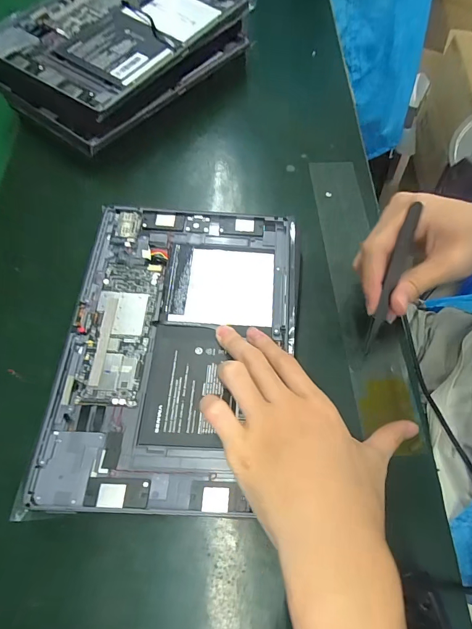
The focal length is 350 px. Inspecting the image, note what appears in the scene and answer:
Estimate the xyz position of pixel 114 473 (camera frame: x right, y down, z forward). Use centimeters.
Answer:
(-8.1, 10.8, 22.6)

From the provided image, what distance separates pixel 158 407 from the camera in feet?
0.81

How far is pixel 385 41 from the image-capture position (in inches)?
31.09

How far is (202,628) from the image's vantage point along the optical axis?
0.20 m

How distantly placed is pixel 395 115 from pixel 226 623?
1078 millimetres

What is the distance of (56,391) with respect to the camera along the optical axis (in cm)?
25.8

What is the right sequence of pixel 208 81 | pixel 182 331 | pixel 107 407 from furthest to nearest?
pixel 208 81 > pixel 182 331 > pixel 107 407

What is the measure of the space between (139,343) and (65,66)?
0.32 metres

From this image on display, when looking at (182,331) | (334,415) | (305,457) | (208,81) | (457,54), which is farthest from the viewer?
(457,54)

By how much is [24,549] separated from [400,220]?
1.136ft

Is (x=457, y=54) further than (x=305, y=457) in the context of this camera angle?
Yes

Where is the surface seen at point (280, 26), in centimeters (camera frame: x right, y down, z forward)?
(6.6, -38.6, 53.9)

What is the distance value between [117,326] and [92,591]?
187 mm

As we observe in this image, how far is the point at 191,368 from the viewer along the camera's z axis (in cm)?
26.3

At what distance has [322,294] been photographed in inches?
12.82

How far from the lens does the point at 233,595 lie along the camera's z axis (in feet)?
0.67

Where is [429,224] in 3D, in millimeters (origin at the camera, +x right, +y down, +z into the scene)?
(133, -59, 237)

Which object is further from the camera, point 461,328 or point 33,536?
point 461,328

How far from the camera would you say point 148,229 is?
337mm

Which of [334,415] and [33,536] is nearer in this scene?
[334,415]

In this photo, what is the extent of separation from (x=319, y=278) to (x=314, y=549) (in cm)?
24.1

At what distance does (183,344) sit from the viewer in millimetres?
273

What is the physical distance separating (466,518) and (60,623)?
0.36 meters
